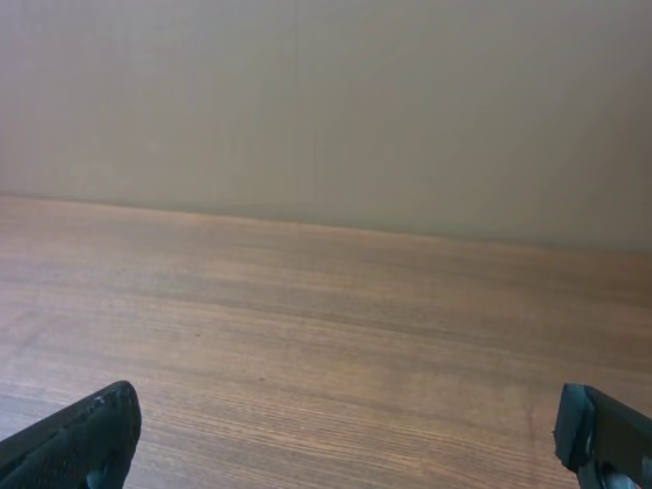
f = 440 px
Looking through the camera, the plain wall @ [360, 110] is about 0.59 m away.
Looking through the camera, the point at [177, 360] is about 0.39 m away.
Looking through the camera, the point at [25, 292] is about 0.50 m away.
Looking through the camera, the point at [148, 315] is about 0.45 m away.
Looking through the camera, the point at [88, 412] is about 0.08 m away.
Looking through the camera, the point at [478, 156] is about 0.58 m away.
